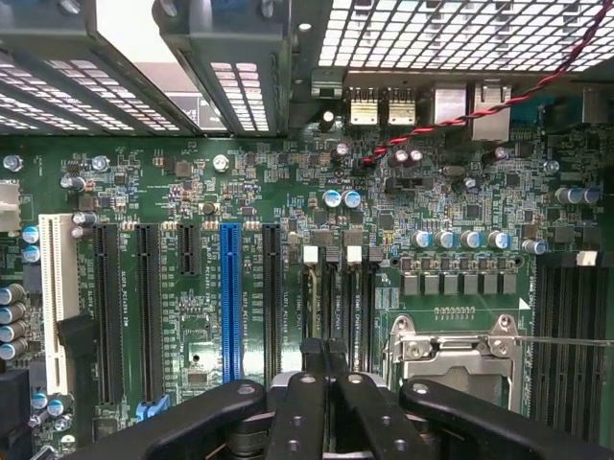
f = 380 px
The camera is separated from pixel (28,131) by 17.8 centimeters.
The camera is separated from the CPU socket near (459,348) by 19.7 centimeters.
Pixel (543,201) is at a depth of 19.8 centimeters.
